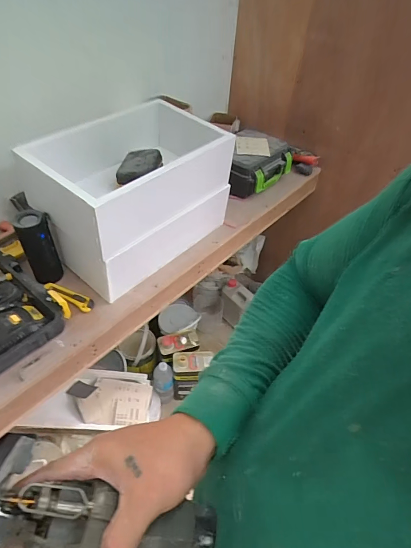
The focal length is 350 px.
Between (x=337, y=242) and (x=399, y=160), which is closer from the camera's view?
(x=337, y=242)

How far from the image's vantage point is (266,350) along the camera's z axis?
34.9 centimetres

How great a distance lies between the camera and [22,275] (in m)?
0.867

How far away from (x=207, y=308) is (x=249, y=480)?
5.451 ft

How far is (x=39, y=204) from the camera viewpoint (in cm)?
81.3

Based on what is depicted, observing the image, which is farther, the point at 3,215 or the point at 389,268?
the point at 3,215

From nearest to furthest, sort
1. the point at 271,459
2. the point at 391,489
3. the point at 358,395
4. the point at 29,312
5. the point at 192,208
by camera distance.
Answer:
the point at 391,489
the point at 358,395
the point at 271,459
the point at 29,312
the point at 192,208

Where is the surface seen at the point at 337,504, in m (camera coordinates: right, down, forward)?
(0.078, 0.136, 0.206)

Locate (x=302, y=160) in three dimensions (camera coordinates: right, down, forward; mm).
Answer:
(382, -451, 1381)

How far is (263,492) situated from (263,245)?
163.9cm

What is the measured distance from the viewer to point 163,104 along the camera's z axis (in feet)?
3.240

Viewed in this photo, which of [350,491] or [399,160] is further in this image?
[399,160]

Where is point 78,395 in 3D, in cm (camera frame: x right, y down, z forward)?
(-44.7, 42.7, 123.0)

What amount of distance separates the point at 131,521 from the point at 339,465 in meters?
0.145

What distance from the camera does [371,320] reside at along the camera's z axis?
22.8cm

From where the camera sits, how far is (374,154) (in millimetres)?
1234

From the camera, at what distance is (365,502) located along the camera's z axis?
0.630 ft

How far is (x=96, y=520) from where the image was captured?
0.835 feet

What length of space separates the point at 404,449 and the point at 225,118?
146.4 centimetres

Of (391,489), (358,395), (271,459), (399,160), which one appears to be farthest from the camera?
(399,160)

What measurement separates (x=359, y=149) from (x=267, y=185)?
36.1 cm

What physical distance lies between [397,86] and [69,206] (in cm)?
105.2

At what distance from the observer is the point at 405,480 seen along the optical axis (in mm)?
179
